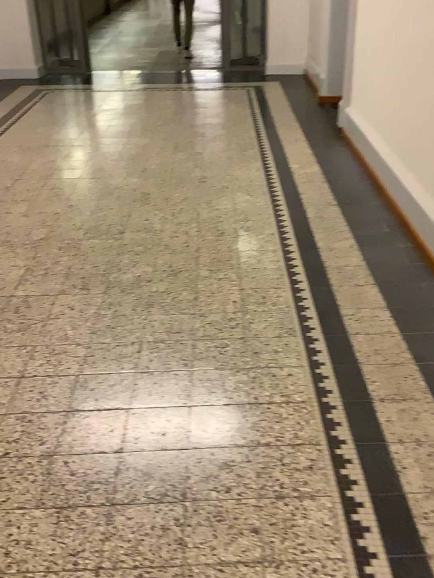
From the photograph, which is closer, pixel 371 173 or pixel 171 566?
pixel 171 566

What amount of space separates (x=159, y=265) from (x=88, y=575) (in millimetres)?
1723

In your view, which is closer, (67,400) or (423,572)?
(423,572)

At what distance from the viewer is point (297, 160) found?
4506 millimetres

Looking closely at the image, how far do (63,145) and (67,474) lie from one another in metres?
3.53

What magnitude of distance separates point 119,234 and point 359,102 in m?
2.11

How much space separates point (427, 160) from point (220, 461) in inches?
73.8

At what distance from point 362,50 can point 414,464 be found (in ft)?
10.9

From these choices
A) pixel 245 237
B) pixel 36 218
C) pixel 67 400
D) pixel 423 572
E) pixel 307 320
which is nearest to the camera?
pixel 423 572

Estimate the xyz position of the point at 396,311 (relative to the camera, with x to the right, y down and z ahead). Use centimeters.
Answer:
(74, 9, 268)

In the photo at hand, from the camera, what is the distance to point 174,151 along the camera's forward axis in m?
4.76

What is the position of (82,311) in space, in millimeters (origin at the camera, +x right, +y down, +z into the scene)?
(-561, 92, 2745)

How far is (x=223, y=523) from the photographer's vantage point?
1.73 meters

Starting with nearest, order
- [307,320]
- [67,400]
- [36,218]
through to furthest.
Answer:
[67,400], [307,320], [36,218]

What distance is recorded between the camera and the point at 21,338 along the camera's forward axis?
2.56 meters

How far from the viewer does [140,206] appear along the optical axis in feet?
12.6

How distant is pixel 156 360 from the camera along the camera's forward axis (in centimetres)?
241

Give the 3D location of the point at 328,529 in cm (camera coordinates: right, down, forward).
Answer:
(29, 62, 170)

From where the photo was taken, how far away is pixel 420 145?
3146 millimetres

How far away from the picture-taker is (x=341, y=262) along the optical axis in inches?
122

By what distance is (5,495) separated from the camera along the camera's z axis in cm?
184

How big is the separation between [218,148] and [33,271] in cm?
214

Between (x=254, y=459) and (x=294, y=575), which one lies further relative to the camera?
(x=254, y=459)
